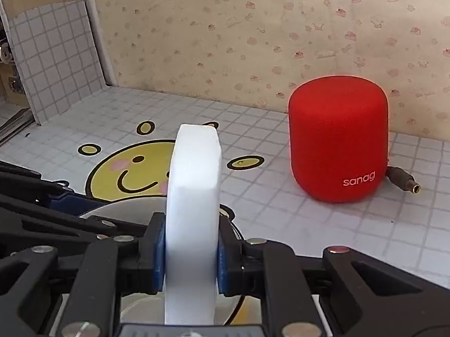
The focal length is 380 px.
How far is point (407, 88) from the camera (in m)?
0.317
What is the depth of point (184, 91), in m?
0.511
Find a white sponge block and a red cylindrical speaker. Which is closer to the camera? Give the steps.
White sponge block: at (193, 190), depth ≈ 10.8 cm
Red cylindrical speaker: at (338, 115), depth ≈ 24.0 cm
Compare the depths: 10.8 < 24.0
Answer: white sponge block
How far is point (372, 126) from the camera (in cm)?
23.9
